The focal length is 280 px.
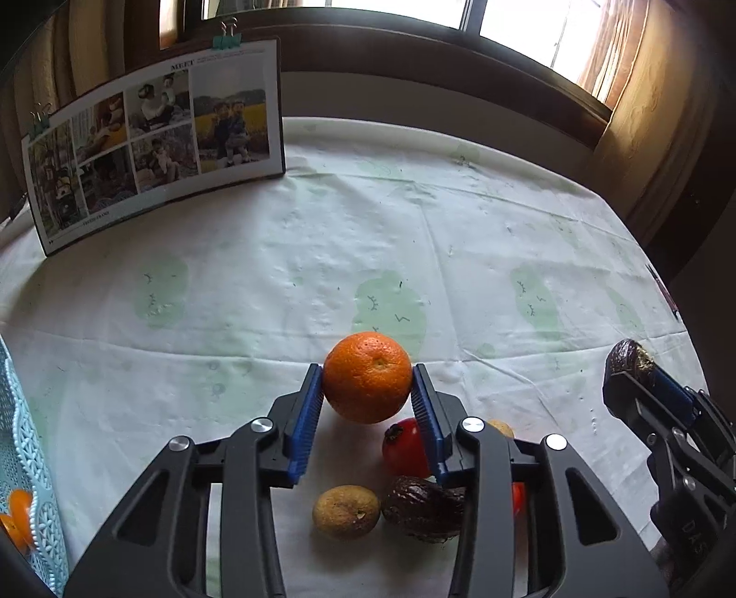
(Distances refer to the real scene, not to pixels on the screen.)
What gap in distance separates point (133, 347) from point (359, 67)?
2.006 ft

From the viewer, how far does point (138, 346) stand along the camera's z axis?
0.128 metres

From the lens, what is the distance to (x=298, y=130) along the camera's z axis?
0.925ft

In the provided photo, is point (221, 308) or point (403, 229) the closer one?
point (221, 308)

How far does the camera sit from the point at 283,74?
427 millimetres

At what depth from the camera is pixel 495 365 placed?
0.509 ft

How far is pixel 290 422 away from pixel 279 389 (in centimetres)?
5.4

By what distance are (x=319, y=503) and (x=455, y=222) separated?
22.8 centimetres

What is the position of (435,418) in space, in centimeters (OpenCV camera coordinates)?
(2.2, 3.7, 8.2)

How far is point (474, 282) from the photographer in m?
0.192

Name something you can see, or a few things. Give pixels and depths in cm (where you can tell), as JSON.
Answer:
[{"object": "tan round fruit", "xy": [346, 510], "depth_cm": 8.5}, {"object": "dark wrinkled avocado", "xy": [421, 508], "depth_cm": 7.8}, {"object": "photo board", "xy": [157, 143], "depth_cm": 16.9}, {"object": "light blue lattice basket", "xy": [27, 460]}, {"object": "red fruit", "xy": [404, 449], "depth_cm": 10.2}]

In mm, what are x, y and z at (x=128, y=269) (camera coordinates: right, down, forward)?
(-180, -25, 158)

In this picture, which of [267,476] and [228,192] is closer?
[267,476]

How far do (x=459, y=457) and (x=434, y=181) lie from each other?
0.270 m

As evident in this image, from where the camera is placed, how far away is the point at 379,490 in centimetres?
10.8

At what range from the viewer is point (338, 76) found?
44.5 cm

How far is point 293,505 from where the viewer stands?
0.099 m
